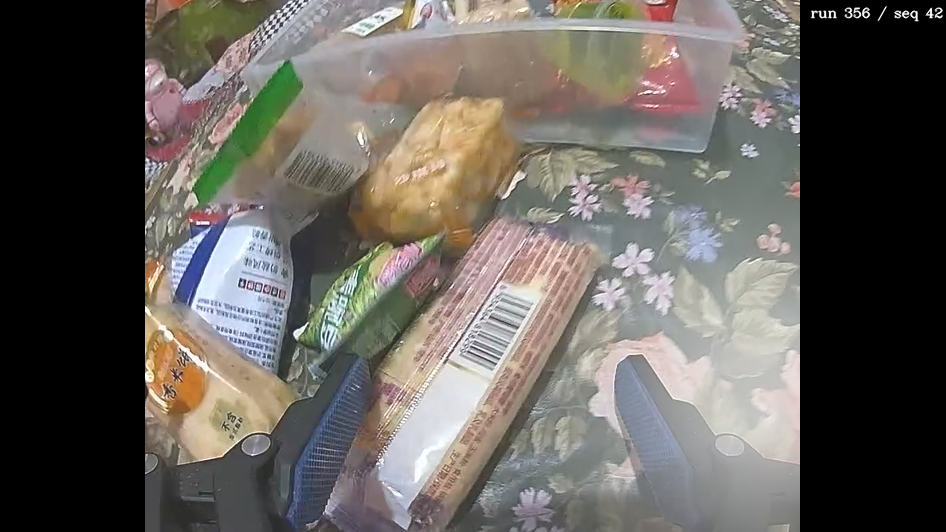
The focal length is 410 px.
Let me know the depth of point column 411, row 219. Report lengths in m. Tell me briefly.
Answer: It's about 0.156 m away.
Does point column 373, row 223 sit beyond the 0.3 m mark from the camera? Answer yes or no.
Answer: no
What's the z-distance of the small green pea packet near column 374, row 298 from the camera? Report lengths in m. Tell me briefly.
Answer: About 0.120 m from the camera.
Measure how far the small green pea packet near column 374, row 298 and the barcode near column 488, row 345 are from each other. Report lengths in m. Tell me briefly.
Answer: roughly 0.036 m
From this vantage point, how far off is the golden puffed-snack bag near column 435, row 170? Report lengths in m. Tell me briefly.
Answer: The camera is 0.157 m from the golden puffed-snack bag near column 435, row 170.
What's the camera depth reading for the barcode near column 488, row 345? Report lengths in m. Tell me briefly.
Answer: It's 0.119 m away.
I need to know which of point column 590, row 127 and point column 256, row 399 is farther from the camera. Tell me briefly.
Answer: Point column 590, row 127 is further.
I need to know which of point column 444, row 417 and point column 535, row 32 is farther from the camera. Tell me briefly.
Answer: The farther one is point column 535, row 32.
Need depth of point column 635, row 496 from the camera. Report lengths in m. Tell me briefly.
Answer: Estimated at 0.101 m.
